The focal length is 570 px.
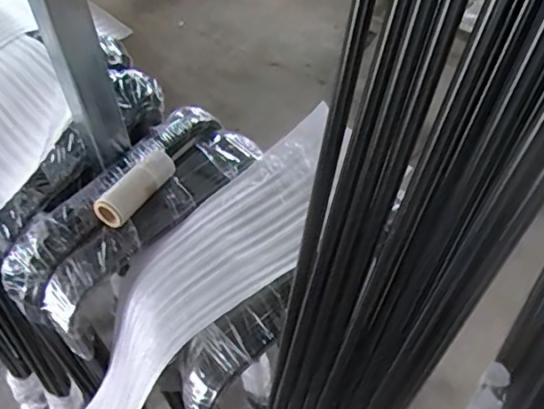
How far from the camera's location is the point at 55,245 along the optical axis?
0.623 m

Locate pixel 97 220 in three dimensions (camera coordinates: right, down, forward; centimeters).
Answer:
(-19.9, 1.9, 64.7)

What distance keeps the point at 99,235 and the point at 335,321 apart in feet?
1.265

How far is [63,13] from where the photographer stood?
57.1cm

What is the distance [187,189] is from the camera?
67.9 cm

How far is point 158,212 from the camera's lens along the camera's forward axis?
665mm

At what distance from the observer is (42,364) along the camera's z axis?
1.049m

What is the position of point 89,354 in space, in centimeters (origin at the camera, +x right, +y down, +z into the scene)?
(-20.2, 16.6, 62.9)

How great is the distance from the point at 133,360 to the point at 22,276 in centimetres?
15.7

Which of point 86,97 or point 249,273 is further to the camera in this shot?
point 86,97

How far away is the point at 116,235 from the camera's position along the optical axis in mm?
637

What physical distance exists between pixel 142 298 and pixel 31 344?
1.770ft

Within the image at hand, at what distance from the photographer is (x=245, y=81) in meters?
2.152

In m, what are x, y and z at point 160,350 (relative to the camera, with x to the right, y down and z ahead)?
(-0.105, 0.138, 0.535)

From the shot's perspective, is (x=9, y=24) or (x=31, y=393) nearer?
(x=9, y=24)

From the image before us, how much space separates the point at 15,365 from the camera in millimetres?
1131

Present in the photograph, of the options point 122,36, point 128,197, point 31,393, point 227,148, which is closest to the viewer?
point 128,197

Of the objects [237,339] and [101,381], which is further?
[101,381]

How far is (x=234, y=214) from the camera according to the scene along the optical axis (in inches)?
25.04

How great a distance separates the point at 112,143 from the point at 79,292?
20.7 cm

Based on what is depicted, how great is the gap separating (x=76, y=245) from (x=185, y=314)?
0.545 feet

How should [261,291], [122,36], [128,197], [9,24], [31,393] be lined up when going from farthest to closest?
1. [31,393]
2. [122,36]
3. [9,24]
4. [128,197]
5. [261,291]

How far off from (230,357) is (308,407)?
0.170 meters
